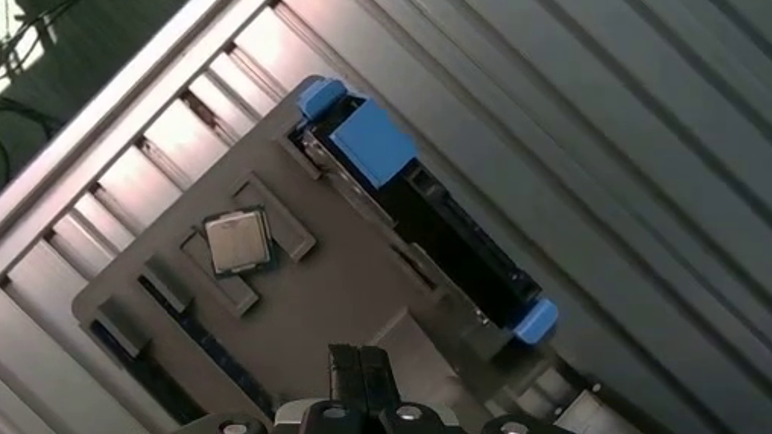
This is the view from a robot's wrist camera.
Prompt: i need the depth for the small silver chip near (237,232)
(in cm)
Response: 35.0 cm

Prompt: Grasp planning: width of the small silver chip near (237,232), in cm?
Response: 3.4 cm

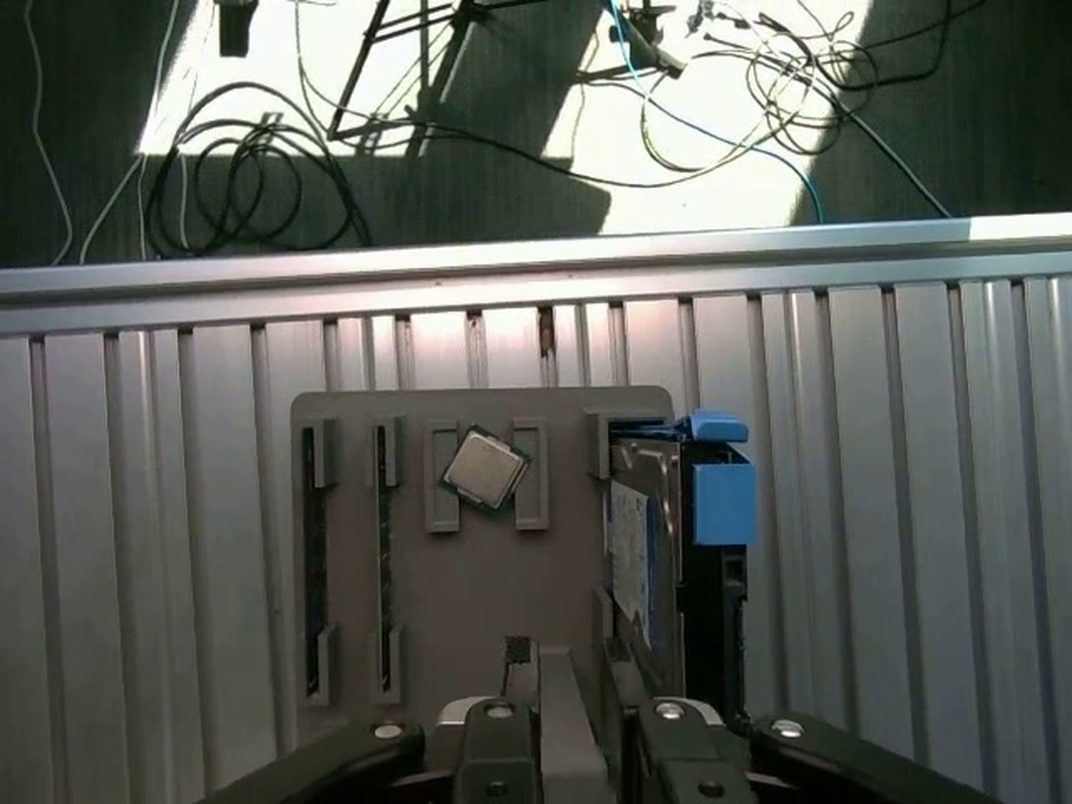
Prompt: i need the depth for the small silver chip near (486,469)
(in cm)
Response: 34.9 cm

